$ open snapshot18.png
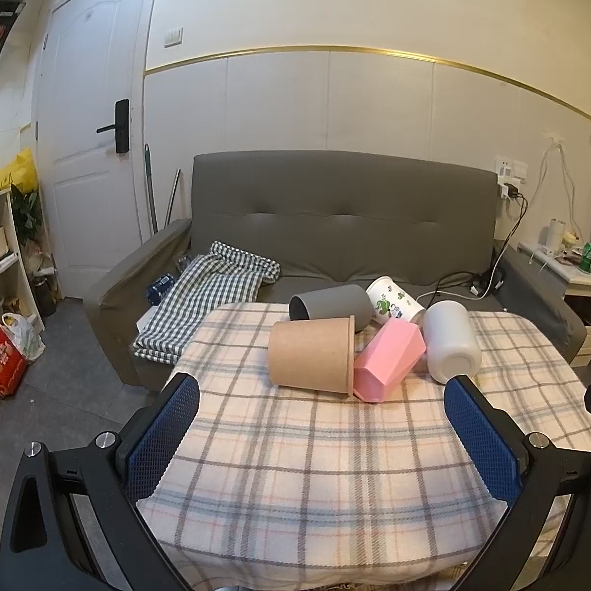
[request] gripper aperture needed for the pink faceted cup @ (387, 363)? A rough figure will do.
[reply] Edge to edge, the pink faceted cup @ (387, 363) spans 2 inches.
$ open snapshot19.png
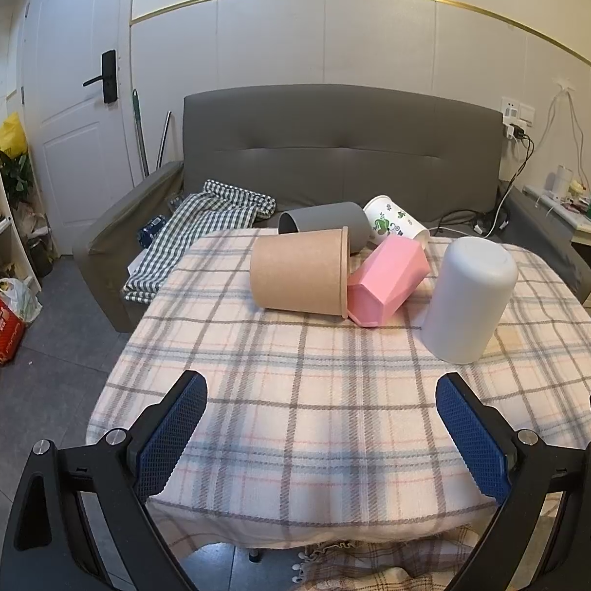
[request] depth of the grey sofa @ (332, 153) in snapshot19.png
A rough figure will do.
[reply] As far as I can tell, the grey sofa @ (332, 153) in snapshot19.png is 36 inches from the camera.
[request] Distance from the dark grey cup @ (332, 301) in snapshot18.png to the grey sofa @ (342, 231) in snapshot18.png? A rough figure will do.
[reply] Between the grey sofa @ (342, 231) in snapshot18.png and the dark grey cup @ (332, 301) in snapshot18.png, the distance is 27 inches.
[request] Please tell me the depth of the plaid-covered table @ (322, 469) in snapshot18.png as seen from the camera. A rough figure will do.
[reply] The distance from the camera to the plaid-covered table @ (322, 469) in snapshot18.png is 9 inches.
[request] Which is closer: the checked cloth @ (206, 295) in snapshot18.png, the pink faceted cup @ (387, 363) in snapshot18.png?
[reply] Checking the checked cloth @ (206, 295) in snapshot18.png against the pink faceted cup @ (387, 363) in snapshot18.png, the one with less depth is the pink faceted cup.
